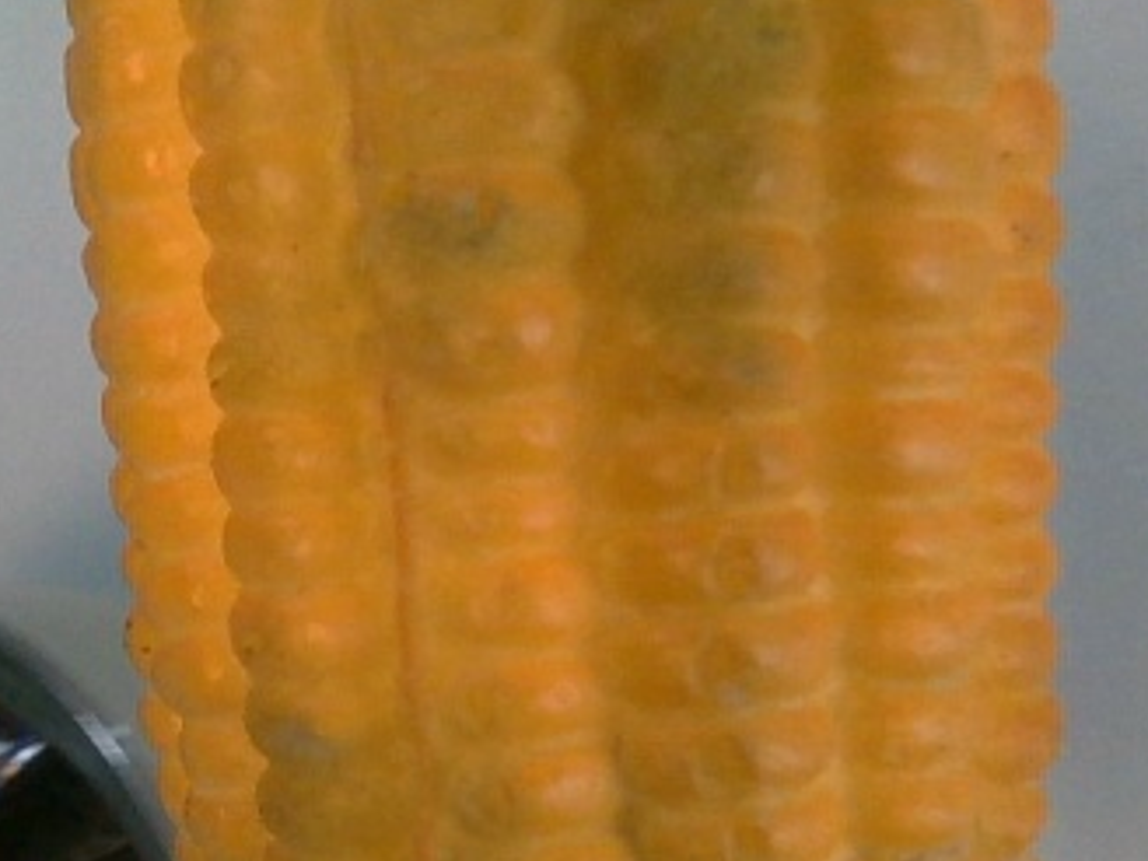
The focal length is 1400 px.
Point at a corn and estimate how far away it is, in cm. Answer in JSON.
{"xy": [572, 152], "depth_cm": 6.0}
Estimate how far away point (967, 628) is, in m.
0.064
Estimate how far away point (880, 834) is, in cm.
6.4
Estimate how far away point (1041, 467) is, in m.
0.067
